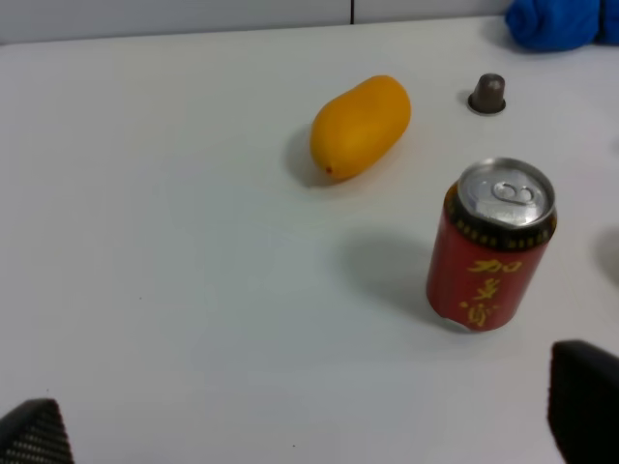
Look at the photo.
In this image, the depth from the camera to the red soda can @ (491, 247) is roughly 34 centimetres.
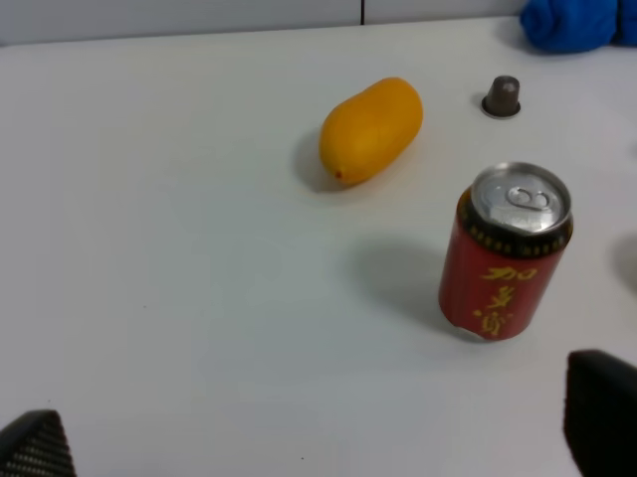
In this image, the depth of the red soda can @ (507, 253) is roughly 34 centimetres.
